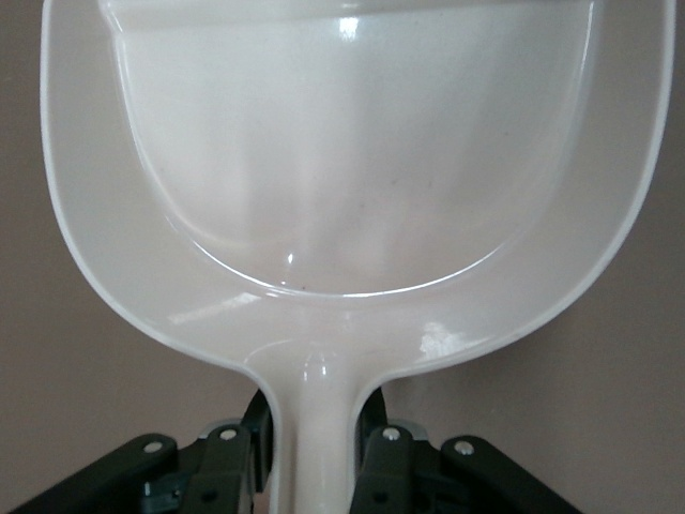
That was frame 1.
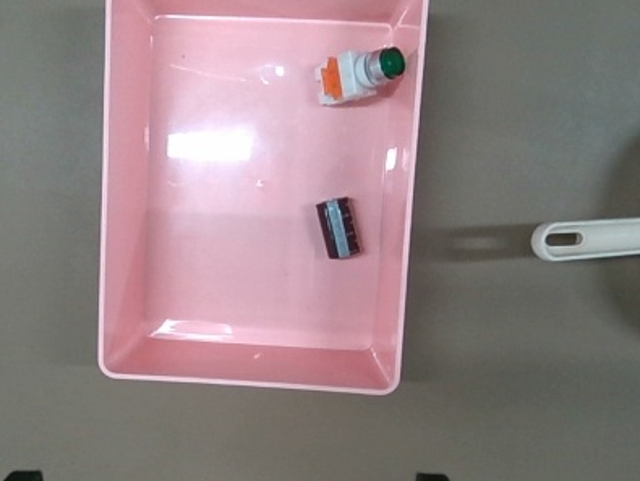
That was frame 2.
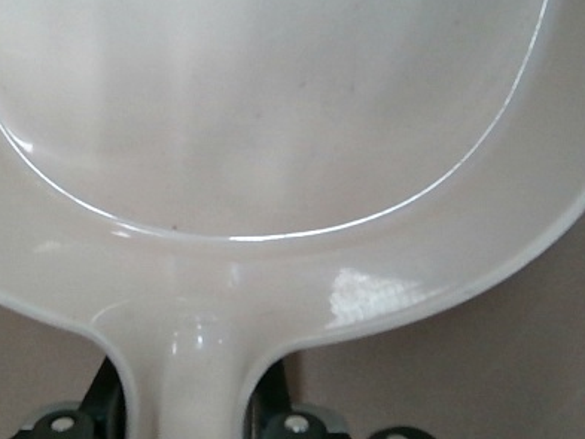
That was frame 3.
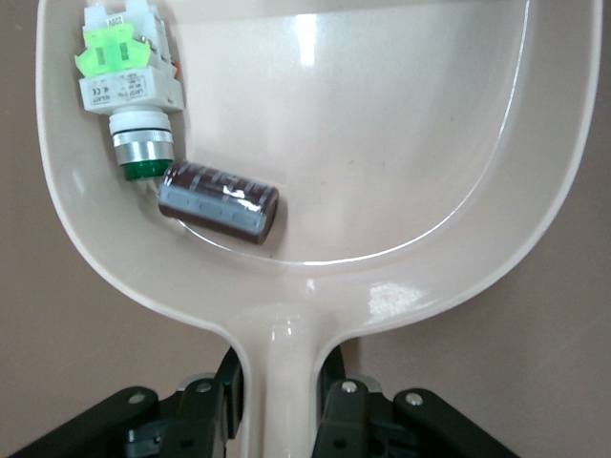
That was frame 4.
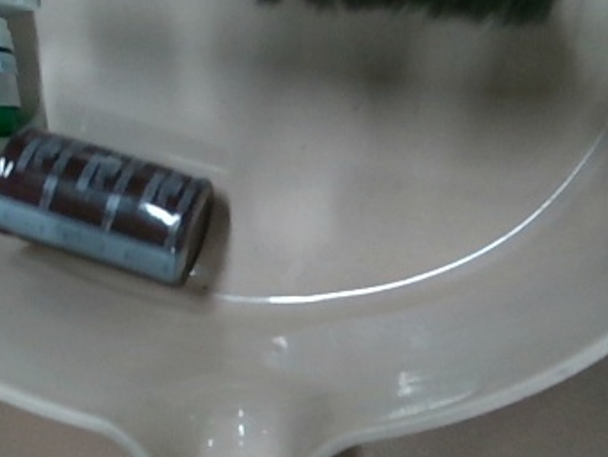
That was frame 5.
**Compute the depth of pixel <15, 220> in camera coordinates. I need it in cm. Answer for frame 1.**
29.1 cm

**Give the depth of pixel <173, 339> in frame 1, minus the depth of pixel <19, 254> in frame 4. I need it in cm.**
-9.3 cm

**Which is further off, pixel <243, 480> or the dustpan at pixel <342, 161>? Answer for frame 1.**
the dustpan at pixel <342, 161>

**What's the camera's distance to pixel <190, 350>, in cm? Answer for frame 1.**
14.3 cm

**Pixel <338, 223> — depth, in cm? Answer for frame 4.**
19.5 cm

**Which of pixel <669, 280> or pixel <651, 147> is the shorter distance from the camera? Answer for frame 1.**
pixel <651, 147>

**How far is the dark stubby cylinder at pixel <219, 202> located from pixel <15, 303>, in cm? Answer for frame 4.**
17.1 cm

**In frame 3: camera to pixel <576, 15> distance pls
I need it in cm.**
17.0 cm

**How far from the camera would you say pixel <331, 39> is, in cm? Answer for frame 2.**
57.9 cm

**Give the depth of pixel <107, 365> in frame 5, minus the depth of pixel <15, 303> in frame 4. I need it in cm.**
-8.7 cm

